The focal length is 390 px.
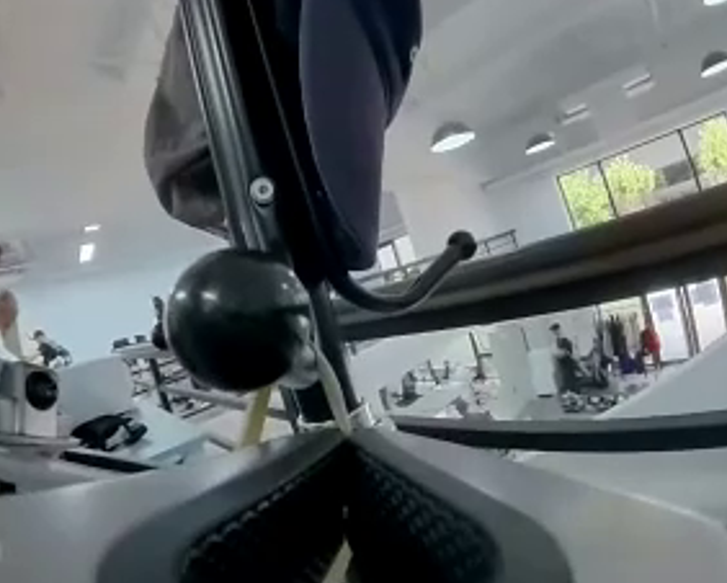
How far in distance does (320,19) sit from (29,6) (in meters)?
3.54

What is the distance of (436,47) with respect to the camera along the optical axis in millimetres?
3928

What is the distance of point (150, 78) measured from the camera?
3114 mm

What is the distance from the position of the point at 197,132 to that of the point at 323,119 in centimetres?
14.1

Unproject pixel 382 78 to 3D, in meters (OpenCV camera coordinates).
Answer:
(0.009, -0.095, 0.158)

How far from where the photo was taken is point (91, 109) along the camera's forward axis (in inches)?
124.52

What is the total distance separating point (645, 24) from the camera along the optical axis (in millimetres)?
3462

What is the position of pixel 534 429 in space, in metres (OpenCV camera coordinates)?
(0.216, 0.179, 0.467)

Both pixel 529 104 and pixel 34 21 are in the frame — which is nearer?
pixel 34 21

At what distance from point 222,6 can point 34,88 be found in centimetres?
416.4

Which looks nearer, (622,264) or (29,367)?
(29,367)

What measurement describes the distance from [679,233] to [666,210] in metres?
0.03

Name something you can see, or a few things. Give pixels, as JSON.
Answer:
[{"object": "black hook ball", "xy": [238, 323]}]

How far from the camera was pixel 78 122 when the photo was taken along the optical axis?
3.25 m

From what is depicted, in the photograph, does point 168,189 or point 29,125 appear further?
point 29,125

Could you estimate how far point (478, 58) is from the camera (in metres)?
4.15

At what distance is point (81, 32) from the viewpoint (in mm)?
2301

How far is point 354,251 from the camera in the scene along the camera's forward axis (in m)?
0.16
